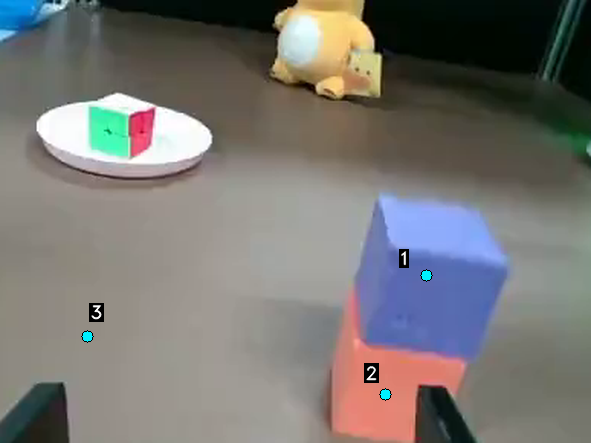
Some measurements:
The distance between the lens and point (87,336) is 14.6 inches.
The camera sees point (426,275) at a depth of 11.4 inches.
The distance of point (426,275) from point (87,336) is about 8.5 inches.
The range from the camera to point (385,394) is 12.8 inches.
